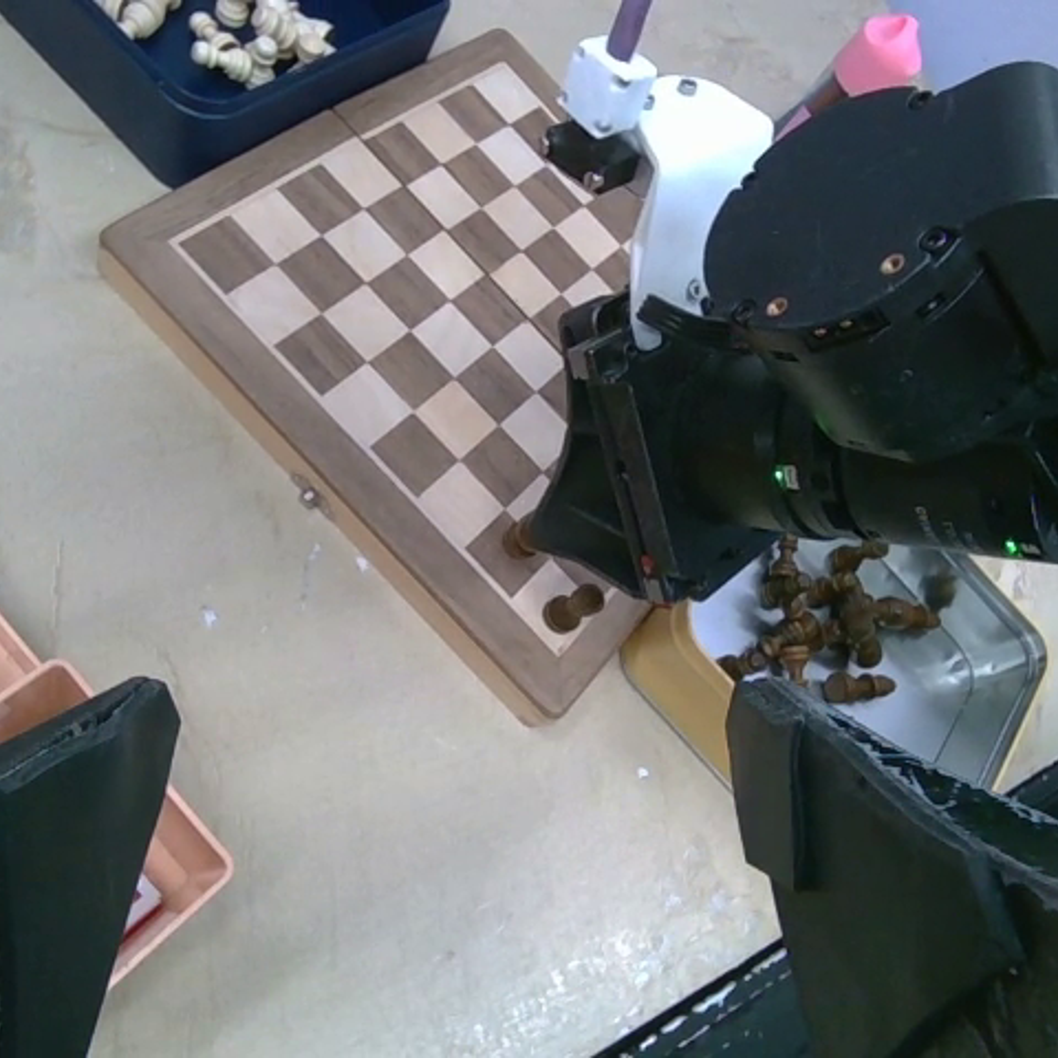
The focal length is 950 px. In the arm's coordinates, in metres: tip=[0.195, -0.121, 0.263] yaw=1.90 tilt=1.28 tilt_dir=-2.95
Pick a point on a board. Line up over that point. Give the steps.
Board: pixel (358, 274)
Where the gripper would land: (218, 849)
Offset right in the image ≈ 0.029 m
Offset up in the image ≈ 0.258 m
Image right, in the arm's axes = (cos(yaw), sin(yaw)) = (cos(1.90), sin(1.90)) = (-0.323, 0.946)
Image up, in the arm's axes = (-sin(yaw), cos(yaw)) = (-0.946, -0.323)
Move = offset right · image right + offset up · image up = 0.029 · (-0.323, 0.946) + 0.258 · (-0.946, -0.323) = (-0.253, -0.056) m
Goal = tip + move = (0.195, -0.121) + (-0.253, -0.056) = (-0.058, -0.177) m
Distance to move = √((-0.253)² + (-0.056)²) = 0.259 m
Lined up before the move (within 0.02 m)? 0.259 ≥ 0.02, so no
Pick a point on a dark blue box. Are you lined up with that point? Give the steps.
Dark blue box: pixel (177, 111)
Where the gripper would land: (218, 849)
Offset right in the image ≈ -0.063 m
Offset up in the image ≈ 0.296 m
Image right, in the arm's axes = (cos(yaw), sin(yaw)) = (cos(1.90), sin(1.90)) = (-0.323, 0.946)
Image up, in the arm's axes = (-sin(yaw), cos(yaw)) = (-0.946, -0.323)
Move = offset right · image right + offset up · image up = -0.063 · (-0.323, 0.946) + 0.296 · (-0.946, -0.323) = (-0.260, -0.155) m
Goal = tip + move = (0.195, -0.121) + (-0.260, -0.155) = (-0.065, -0.276) m
Distance to move = √((-0.260)² + (-0.155)²) = 0.303 m
Lined up (within 0.02 m)? 0.303 ≥ 0.02, so no
